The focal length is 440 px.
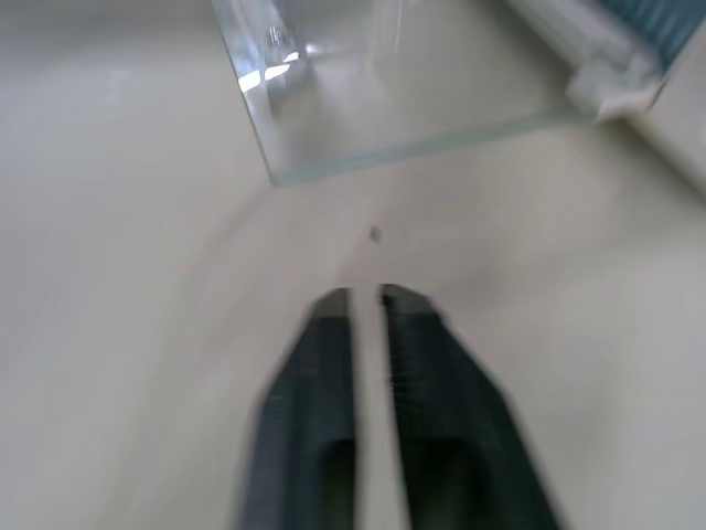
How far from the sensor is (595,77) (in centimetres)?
15.8

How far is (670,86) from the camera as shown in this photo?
0.148 metres

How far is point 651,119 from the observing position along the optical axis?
0.514 feet
